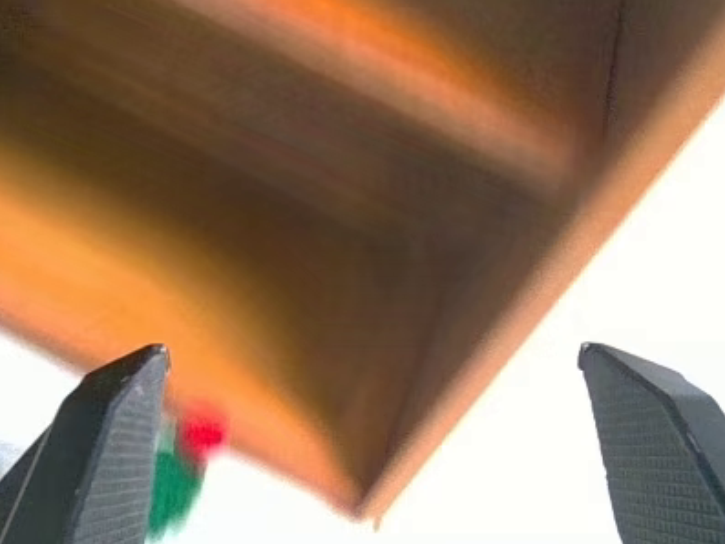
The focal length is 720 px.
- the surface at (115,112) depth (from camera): 42 cm
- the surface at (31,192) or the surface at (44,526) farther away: the surface at (31,192)
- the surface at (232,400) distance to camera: 29 cm
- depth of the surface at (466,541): 30 cm
